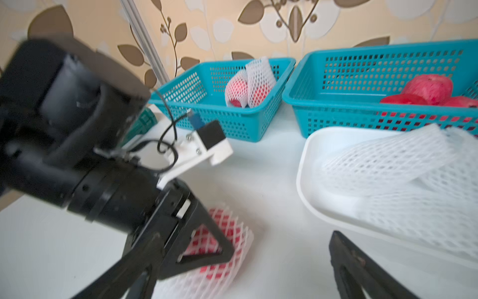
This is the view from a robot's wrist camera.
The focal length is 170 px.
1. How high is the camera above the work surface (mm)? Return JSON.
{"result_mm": 249}
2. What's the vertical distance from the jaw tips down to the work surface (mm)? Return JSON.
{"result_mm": 151}
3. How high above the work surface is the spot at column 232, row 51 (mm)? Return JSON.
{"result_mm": 119}
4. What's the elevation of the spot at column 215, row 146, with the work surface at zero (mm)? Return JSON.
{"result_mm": 131}
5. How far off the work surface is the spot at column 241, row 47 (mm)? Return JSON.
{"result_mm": 127}
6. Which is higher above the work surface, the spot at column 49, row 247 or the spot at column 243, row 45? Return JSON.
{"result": "spot at column 243, row 45"}
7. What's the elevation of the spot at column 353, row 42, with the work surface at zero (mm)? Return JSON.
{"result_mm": 110}
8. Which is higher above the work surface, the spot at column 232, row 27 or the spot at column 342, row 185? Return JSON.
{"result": "spot at column 232, row 27"}
